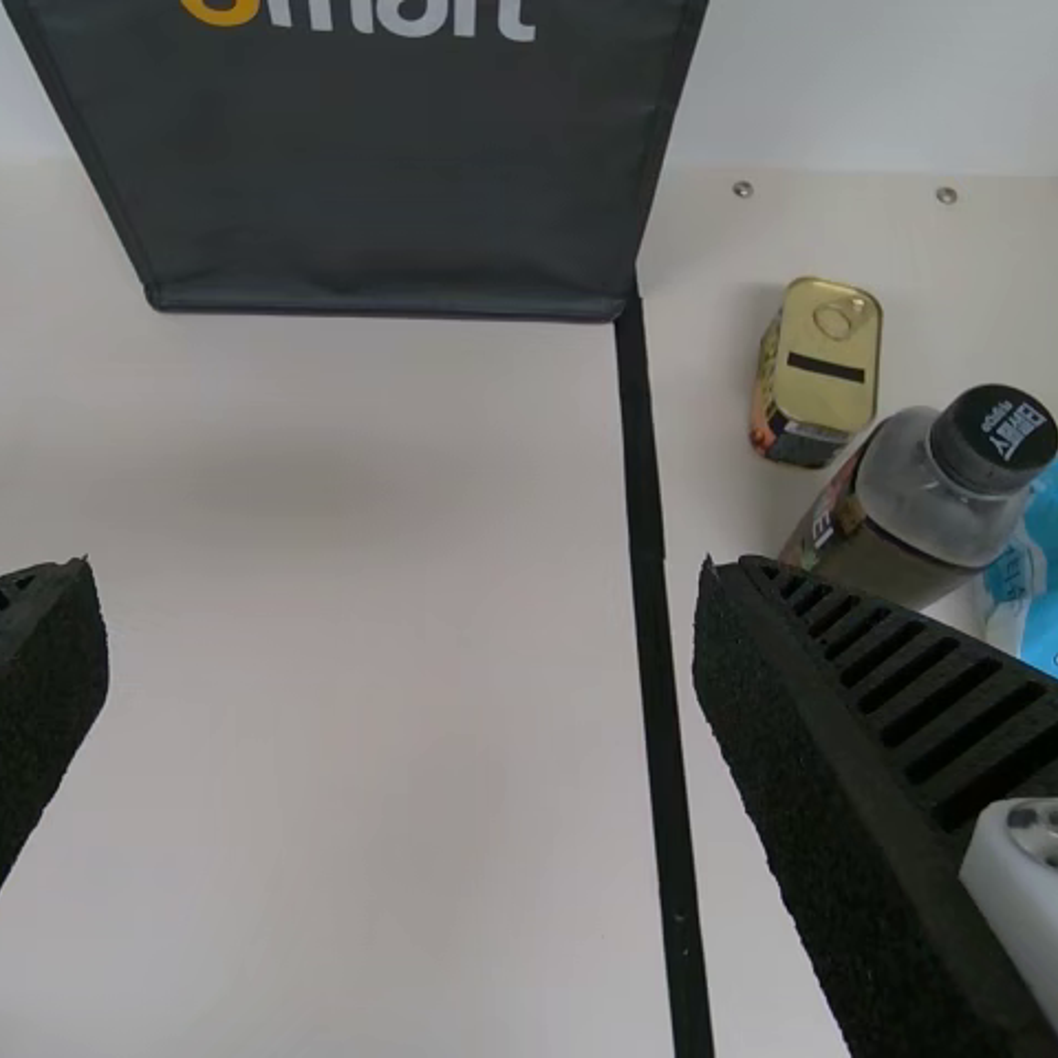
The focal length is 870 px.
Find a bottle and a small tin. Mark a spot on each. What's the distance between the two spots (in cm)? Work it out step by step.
Bottle: pixel (918, 512), depth ~ 34.2 cm
Small tin: pixel (821, 351), depth ~ 47.4 cm
Difference in the image plane ~ 9.2 cm
Depth difference = 47.4 - 34.2 = 13.2 cm
Straight-line distance = sqrt(difference in the image plane**2 + depth difference**2) = sqrt(9.2**2 + 13.2**2) = 16.1 cm
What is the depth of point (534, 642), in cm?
45.2
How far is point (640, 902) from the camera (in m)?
0.40
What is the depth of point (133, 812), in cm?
41.4
